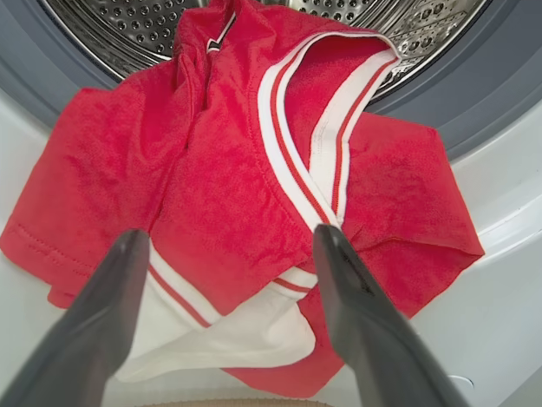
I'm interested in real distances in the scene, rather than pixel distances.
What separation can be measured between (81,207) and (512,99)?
0.702 ft

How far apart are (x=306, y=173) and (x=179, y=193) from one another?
0.053 m

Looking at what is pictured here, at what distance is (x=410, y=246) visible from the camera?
0.220 m

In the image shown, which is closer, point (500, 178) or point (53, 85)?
point (53, 85)

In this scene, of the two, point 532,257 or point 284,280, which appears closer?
point 284,280

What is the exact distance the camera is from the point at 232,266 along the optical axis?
179 mm

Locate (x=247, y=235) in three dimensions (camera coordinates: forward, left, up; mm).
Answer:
(176, 10, -13)

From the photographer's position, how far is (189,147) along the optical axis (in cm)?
17.6

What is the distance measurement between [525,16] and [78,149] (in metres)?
0.221

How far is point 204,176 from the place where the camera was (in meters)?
0.175

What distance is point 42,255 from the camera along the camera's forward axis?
0.644 feet

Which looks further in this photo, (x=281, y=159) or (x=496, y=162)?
(x=496, y=162)

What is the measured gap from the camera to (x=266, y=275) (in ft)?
0.588

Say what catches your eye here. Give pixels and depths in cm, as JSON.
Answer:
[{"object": "clothes", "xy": [226, 165], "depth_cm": 17.5}]

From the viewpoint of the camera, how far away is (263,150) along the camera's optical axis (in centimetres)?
17.1

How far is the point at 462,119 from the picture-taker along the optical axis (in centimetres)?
22.0

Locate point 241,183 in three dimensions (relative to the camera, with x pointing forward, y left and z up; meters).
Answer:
(0.175, 0.013, 0.008)

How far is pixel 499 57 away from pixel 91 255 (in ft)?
0.726
